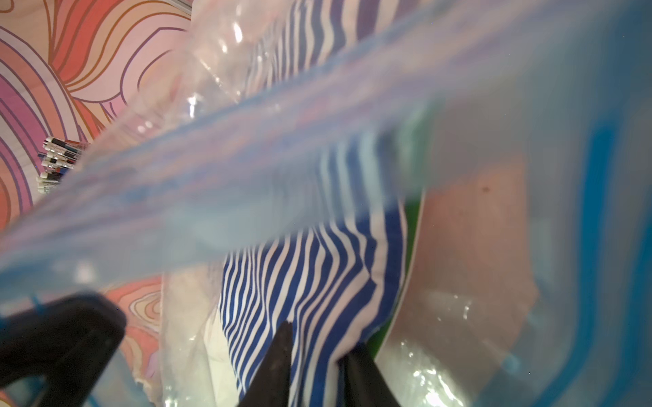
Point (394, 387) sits 10.2 cm from the camera.
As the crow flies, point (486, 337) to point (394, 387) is 4.7 cm.
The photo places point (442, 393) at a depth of 8.9 cm.
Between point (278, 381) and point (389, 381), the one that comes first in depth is point (278, 381).
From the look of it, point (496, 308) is 7.8 cm from the camera.
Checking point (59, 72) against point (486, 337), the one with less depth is point (486, 337).
